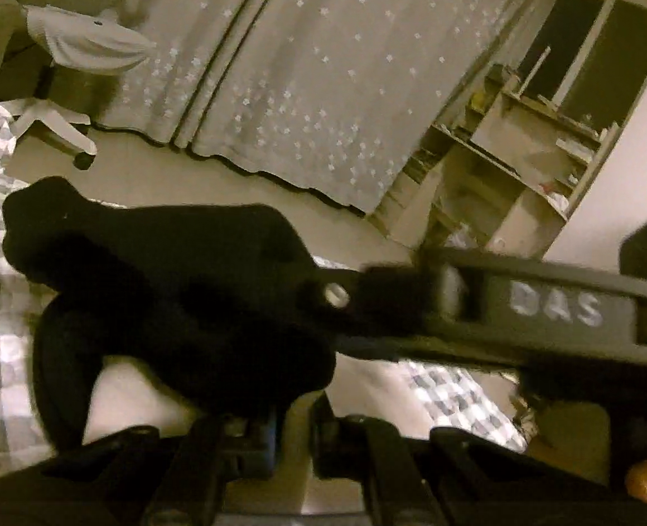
Depth ordering question: the point at x=391, y=181 in front of the point at x=87, y=51 relative to the camera? (Y/N) N
am i right that the point at x=629, y=213 is further from camera than the point at x=300, y=185
(Y/N) N
The point at x=165, y=501 — depth? 0.06 m
Please tell me the depth of the point at x=492, y=173 as seen from the camera. 2.04 m
Say the depth of the point at x=244, y=62. 1.54 m
Please give distance of the point at x=629, y=213 from the point at x=300, y=185. 1.55 m
